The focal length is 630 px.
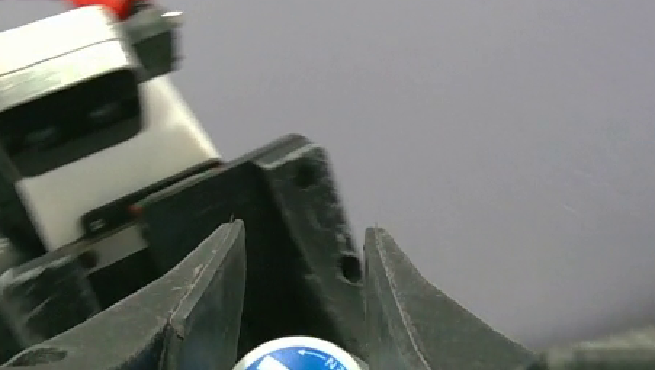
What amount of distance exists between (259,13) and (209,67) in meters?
0.069

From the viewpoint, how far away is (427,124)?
62.0 centimetres

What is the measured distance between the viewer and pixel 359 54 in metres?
0.584

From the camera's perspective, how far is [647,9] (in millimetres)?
574

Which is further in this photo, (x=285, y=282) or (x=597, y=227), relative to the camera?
(x=597, y=227)

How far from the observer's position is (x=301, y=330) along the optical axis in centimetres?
21.2

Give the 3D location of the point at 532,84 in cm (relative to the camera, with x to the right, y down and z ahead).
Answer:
(19.8, -9.7, 60.5)

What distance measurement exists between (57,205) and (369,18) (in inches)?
16.88

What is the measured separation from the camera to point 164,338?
0.085 metres

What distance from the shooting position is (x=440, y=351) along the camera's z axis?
0.252 ft

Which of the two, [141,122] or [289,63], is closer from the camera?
[141,122]

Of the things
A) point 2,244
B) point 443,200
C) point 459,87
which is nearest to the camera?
point 2,244

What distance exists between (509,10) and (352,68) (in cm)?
15.3

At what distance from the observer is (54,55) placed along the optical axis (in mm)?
158

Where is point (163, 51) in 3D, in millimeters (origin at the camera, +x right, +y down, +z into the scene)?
(-46, -38, 177)

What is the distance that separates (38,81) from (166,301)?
85 millimetres

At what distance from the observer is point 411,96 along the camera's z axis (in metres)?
0.605

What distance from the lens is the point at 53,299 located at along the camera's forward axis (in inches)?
6.56

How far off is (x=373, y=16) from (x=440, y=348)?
1.710ft

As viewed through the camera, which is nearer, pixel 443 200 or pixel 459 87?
pixel 459 87

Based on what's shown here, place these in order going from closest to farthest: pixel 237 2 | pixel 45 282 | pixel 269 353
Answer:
pixel 269 353 → pixel 45 282 → pixel 237 2

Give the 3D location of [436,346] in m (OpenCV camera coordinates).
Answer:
(0.014, 0.020, 0.079)

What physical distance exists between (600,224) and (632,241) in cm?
4.7
